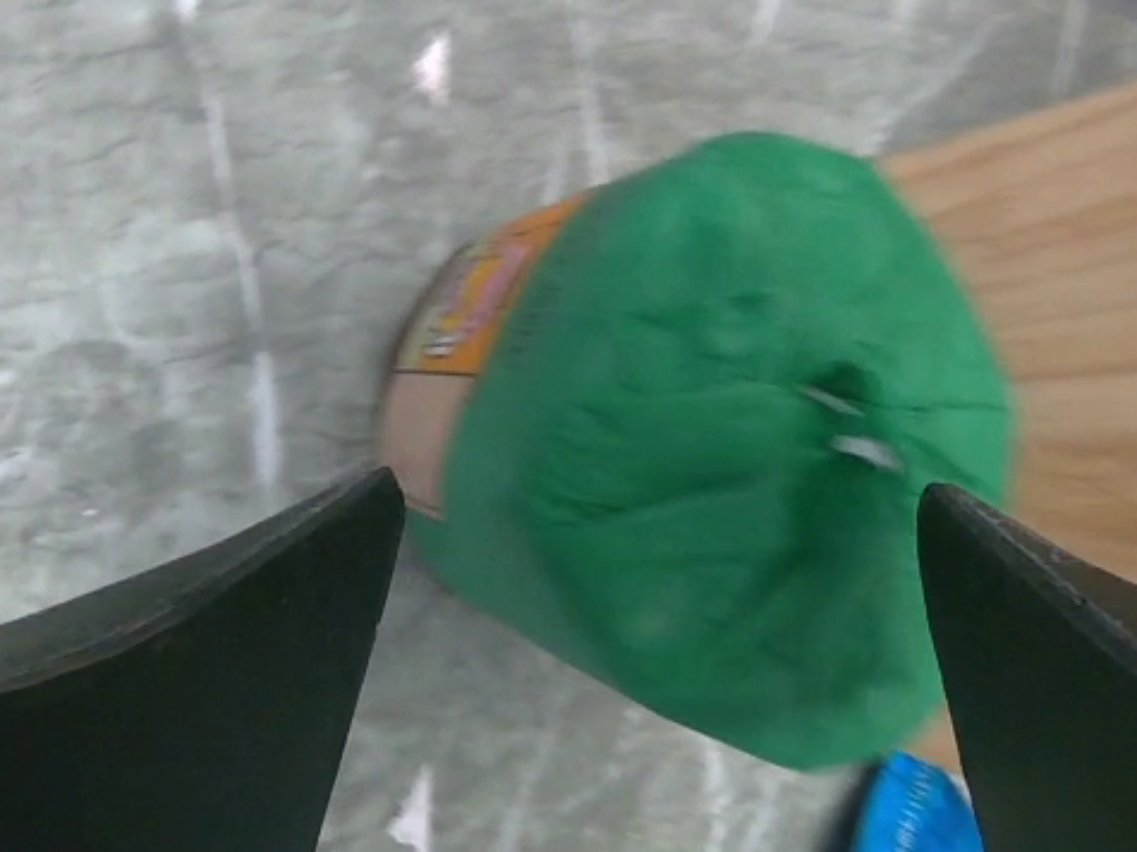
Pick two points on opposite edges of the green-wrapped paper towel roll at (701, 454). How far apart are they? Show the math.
Actual size ≈ 10.1 cm
Edges: (608, 683), (826, 149)
Apparent size = sqrt((826 - 608)^2 + (683 - 149)^2) = 577 px
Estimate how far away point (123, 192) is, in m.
0.207
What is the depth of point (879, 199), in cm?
17.7
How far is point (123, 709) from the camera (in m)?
0.079
